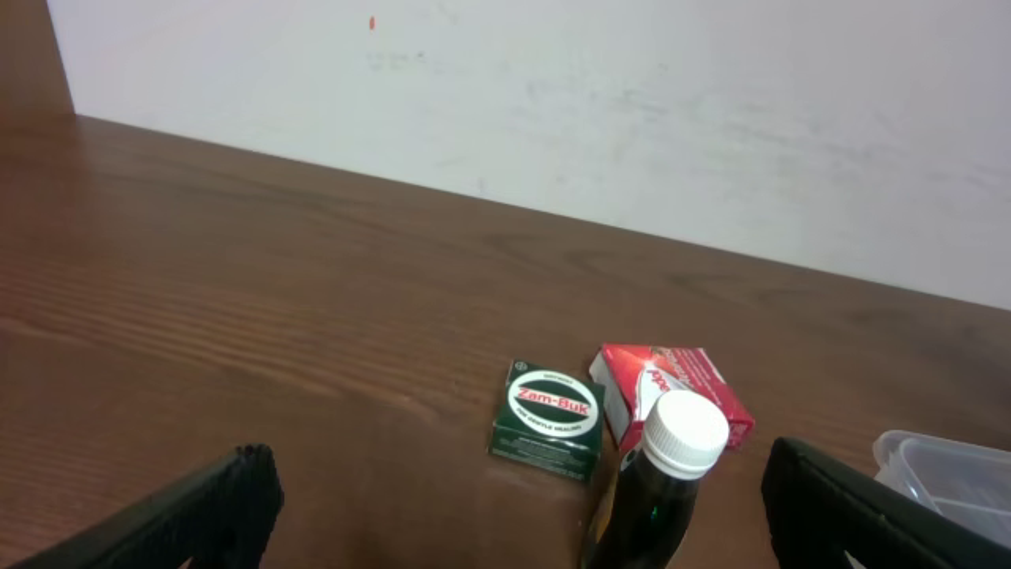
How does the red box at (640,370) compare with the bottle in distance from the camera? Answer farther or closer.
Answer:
farther
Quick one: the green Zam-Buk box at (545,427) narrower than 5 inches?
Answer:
yep
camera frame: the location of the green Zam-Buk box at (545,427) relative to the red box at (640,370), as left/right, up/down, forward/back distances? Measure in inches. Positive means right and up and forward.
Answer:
(-2.6, -1.0, -1.7)
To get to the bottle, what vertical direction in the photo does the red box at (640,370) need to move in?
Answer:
down
